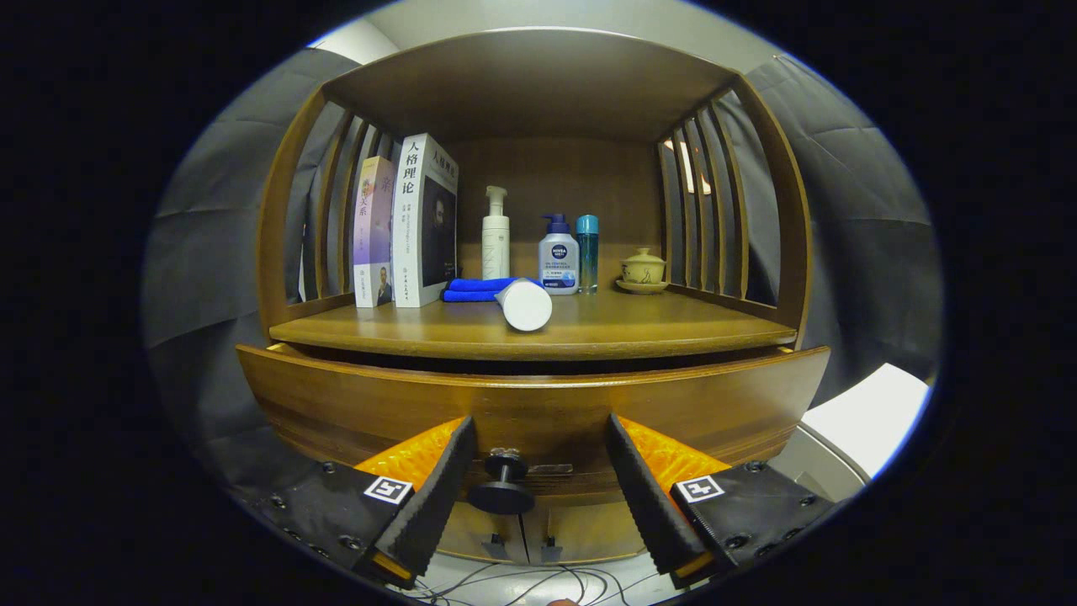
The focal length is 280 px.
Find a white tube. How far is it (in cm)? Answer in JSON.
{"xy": [524, 305], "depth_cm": 20.0}
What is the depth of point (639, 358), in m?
0.178
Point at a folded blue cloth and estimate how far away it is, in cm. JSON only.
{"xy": [476, 287], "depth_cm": 35.3}
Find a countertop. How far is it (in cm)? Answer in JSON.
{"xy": [639, 325], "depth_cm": 22.4}
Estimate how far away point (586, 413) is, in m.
0.141
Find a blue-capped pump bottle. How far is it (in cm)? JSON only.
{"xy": [559, 257], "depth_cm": 39.5}
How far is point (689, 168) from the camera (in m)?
0.364
